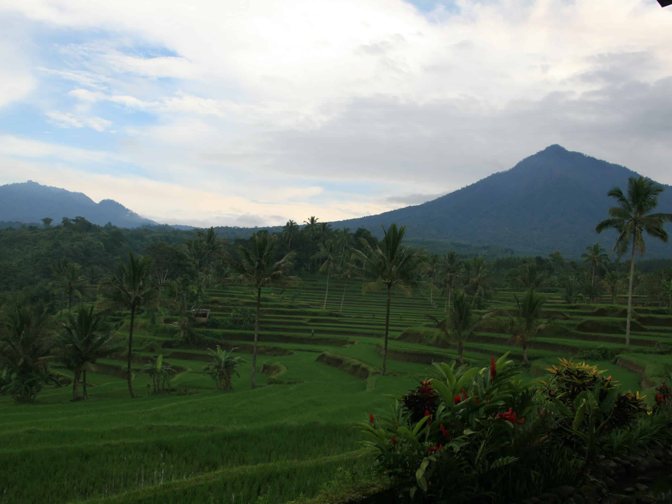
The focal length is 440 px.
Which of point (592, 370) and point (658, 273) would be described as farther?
point (658, 273)

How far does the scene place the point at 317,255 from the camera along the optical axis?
62.1 metres

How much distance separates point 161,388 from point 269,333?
15.0 metres

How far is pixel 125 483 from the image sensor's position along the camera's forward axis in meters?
7.21

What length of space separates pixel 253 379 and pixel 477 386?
21467 millimetres

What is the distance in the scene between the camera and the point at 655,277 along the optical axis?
52.9m

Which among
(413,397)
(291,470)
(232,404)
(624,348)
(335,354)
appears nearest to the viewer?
(413,397)

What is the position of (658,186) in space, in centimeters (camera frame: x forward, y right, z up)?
(2545, 1877, 380)

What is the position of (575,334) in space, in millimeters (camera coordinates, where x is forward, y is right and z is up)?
(30867, 16910, -5793)

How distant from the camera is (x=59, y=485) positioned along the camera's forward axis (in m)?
7.24

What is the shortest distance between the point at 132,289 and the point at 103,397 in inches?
262

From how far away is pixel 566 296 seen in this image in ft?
159

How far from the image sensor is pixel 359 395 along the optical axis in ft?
59.6

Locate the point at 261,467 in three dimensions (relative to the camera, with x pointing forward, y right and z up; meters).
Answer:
(6.46, -1.09, -3.17)

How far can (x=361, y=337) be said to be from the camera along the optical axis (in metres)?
39.3

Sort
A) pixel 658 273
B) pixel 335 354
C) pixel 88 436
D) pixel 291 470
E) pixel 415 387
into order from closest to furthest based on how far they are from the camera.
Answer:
pixel 291 470 → pixel 88 436 → pixel 415 387 → pixel 335 354 → pixel 658 273

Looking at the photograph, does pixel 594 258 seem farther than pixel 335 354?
Yes

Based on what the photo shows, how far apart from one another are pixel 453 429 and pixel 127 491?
14.3 feet

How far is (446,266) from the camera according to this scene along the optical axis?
5221 centimetres

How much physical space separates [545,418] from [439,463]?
1.79m

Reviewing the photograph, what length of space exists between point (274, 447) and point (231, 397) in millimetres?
10166

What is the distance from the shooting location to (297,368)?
2739 cm

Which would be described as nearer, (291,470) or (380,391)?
(291,470)
